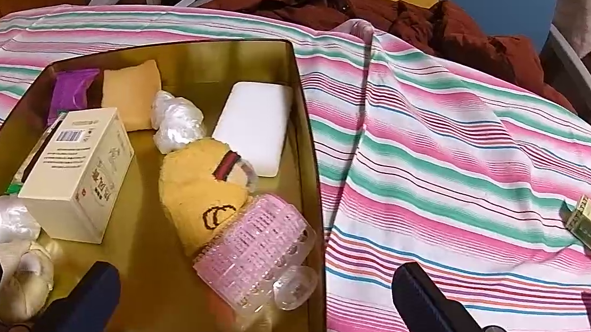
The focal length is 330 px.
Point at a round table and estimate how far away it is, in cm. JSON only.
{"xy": [443, 140], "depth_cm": 26.5}
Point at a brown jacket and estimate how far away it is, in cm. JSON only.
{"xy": [416, 13], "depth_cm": 61.8}
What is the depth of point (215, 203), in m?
0.177
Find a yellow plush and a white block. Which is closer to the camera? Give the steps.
Yellow plush: at (198, 193), depth: about 17.6 cm
White block: at (256, 124), depth: about 24.8 cm
Depths: 17.6 < 24.8
Closer: yellow plush
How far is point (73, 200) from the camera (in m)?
0.166
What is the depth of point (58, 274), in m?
0.182
